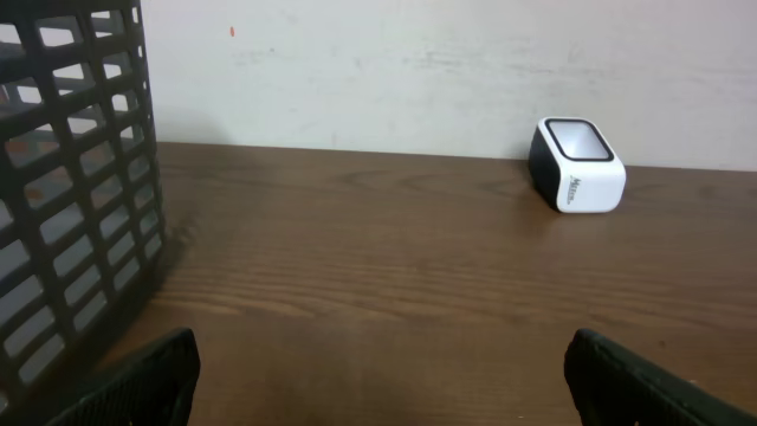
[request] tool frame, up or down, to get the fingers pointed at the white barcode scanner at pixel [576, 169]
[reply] down
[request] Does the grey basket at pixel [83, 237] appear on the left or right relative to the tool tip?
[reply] left
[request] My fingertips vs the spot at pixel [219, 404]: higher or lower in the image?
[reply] higher
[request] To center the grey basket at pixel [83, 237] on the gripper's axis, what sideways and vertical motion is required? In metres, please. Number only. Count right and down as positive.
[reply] -0.187, 0.046
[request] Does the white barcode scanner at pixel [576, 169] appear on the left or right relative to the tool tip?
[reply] right
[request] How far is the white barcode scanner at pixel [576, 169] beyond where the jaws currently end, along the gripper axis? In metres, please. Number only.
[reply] 0.361
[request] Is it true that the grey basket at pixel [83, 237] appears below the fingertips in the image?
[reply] no
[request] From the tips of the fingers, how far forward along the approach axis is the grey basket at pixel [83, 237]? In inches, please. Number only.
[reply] 5.4
